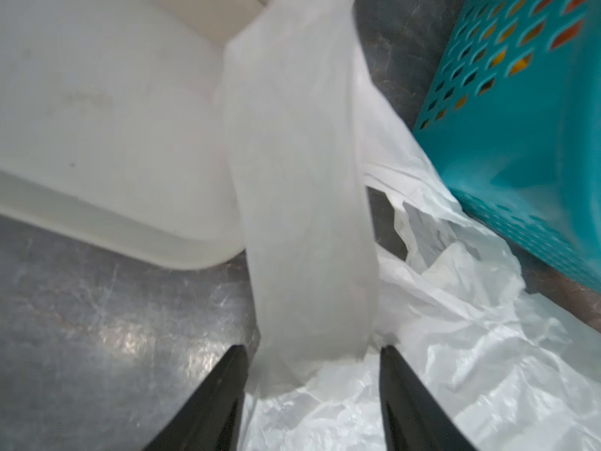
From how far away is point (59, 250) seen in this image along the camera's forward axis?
0.368ft

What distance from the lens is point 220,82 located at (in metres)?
0.117

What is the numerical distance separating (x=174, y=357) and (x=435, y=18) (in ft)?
0.756

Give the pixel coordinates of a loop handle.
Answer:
[297,195]

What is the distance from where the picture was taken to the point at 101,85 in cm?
10.6

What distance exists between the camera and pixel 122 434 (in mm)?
128

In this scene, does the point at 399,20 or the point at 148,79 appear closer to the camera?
the point at 148,79

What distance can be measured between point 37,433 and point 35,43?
0.152 meters

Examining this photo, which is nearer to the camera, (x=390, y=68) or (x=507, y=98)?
(x=507, y=98)

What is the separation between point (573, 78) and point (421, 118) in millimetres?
101

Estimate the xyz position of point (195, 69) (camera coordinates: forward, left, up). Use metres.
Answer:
(0.114, 0.047, 0.066)

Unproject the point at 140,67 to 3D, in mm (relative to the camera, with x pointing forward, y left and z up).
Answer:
(108, 68, 63)

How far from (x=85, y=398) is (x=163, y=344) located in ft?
0.123

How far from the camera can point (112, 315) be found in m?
0.121

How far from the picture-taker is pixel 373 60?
138mm

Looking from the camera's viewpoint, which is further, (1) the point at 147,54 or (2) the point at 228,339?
(2) the point at 228,339

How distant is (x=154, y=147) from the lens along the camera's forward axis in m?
0.114

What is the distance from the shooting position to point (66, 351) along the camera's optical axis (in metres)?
0.118
